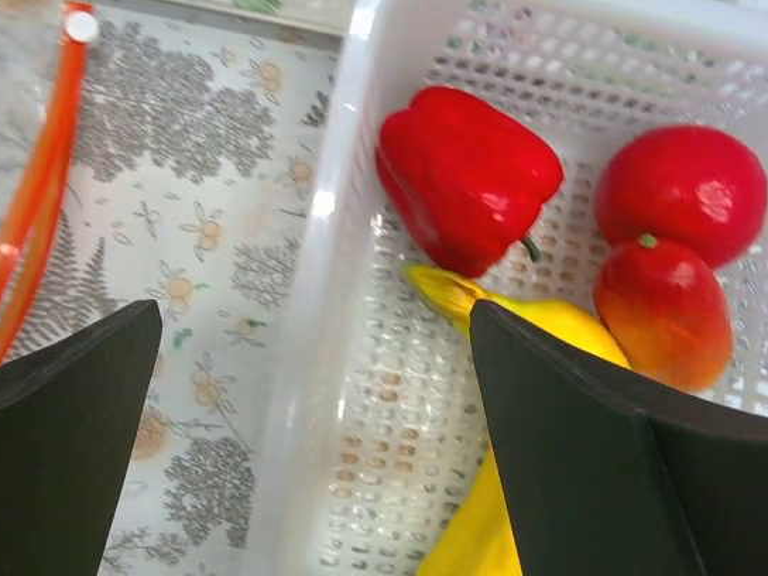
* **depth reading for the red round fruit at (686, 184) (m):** 0.257
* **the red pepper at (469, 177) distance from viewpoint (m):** 0.250
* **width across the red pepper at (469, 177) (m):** 0.084
